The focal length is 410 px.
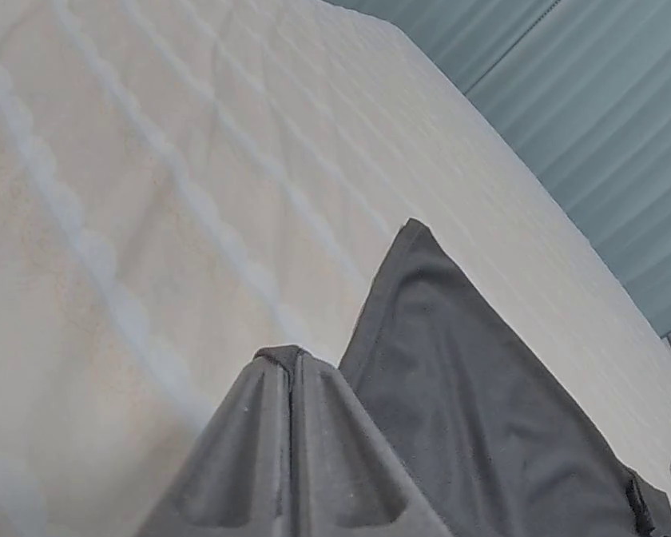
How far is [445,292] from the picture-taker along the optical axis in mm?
349

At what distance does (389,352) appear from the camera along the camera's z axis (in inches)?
10.47

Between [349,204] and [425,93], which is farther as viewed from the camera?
[425,93]

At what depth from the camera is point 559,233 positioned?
91.9cm

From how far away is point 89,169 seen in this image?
0.589ft

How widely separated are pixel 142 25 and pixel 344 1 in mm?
1520

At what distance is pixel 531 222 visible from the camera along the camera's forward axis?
76.4cm

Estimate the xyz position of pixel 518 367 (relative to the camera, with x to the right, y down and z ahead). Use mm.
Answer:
(165, 95, 373)

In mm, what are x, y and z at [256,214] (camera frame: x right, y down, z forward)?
(-48, -32, 252)

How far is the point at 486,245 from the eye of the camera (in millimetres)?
505

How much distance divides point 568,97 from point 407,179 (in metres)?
1.25

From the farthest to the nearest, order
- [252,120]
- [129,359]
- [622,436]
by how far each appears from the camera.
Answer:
1. [622,436]
2. [252,120]
3. [129,359]

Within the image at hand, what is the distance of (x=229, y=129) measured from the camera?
27.6 cm

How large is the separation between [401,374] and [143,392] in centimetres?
15.8

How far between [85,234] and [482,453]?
0.27 meters

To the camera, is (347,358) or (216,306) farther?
(347,358)

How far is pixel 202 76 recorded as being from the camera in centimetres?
28.6

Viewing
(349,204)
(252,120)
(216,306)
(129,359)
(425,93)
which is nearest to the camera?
(129,359)

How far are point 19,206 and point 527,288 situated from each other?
0.54 m

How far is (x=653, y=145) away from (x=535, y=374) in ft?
4.53

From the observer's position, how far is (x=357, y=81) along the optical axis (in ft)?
1.76

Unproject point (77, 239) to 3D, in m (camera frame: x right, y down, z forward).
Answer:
(-0.111, -0.008, 0.161)
